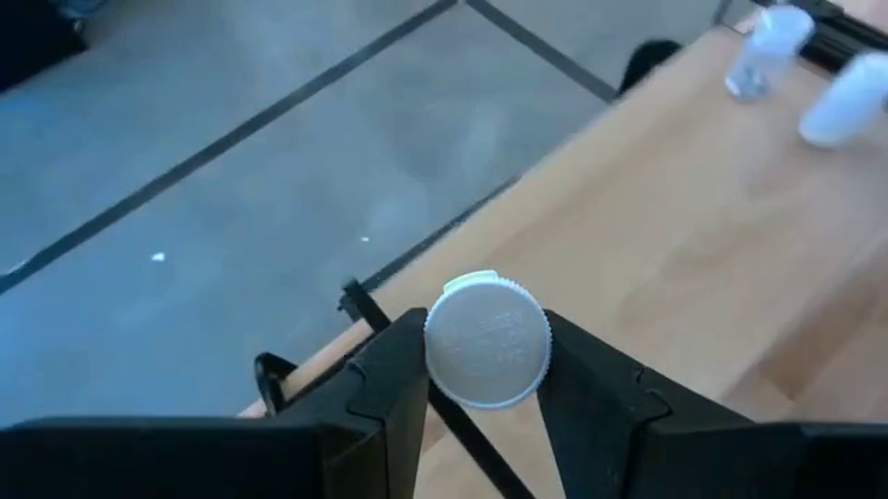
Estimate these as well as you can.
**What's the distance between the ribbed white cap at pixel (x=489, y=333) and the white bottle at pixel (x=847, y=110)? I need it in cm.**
37.4 centimeters

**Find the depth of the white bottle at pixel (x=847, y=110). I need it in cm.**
31.4 centimeters

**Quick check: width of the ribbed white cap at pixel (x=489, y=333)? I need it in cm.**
2.5 centimeters

